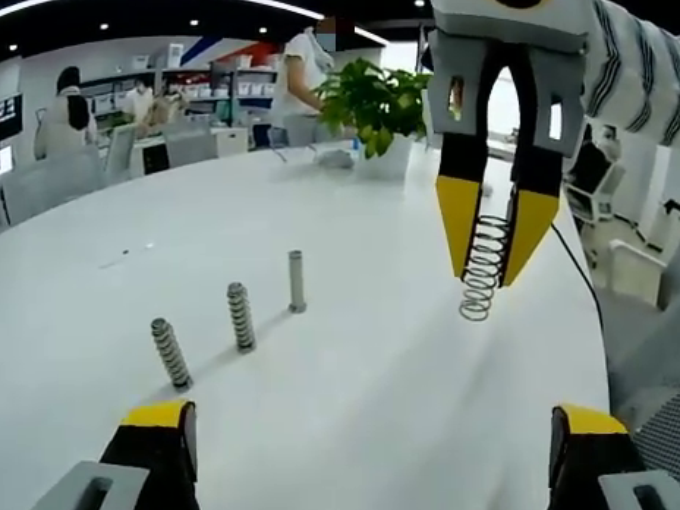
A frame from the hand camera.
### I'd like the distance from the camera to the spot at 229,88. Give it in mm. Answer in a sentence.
The depth of the spot at 229,88 is 3788 mm.

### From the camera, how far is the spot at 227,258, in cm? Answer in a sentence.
The range from the camera to the spot at 227,258 is 37.7 cm.

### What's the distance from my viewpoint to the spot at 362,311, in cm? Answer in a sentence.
The spot at 362,311 lies at roughly 28.9 cm from the camera.

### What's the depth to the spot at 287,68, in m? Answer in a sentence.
The range from the camera to the spot at 287,68 is 1.395 m.

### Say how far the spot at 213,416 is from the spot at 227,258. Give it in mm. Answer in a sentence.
The straight-line distance between the spot at 213,416 and the spot at 227,258 is 232 mm.

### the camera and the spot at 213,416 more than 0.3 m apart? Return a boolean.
False

